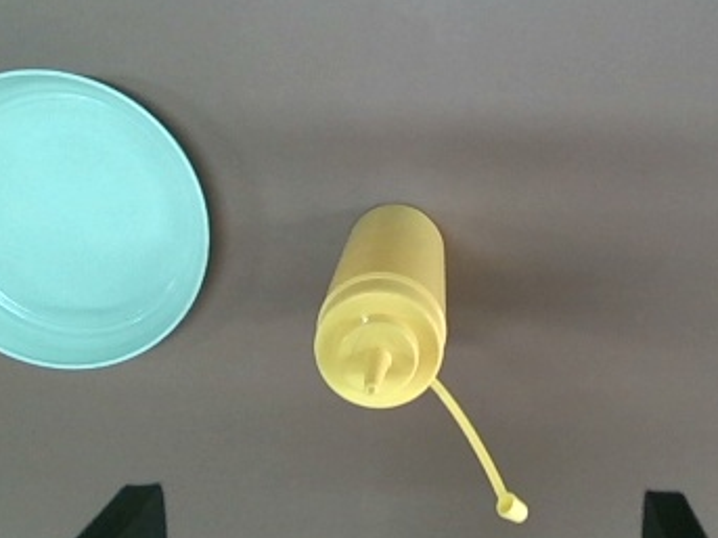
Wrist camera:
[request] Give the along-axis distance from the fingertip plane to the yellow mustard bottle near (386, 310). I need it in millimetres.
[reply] 220 millimetres.
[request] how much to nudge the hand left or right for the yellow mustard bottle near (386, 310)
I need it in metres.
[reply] 0.025 metres left.
